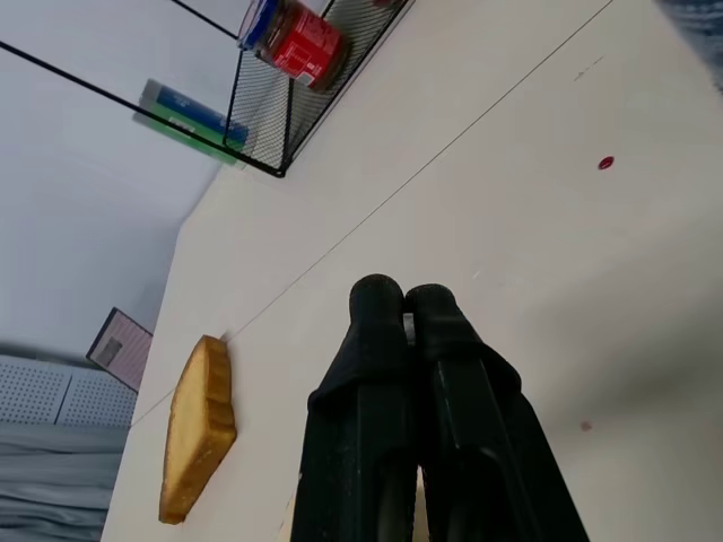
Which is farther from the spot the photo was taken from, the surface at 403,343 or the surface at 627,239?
the surface at 627,239
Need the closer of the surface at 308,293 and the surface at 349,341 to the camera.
the surface at 349,341
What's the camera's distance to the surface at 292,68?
39.4 centimetres
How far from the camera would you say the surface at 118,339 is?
112.2 centimetres
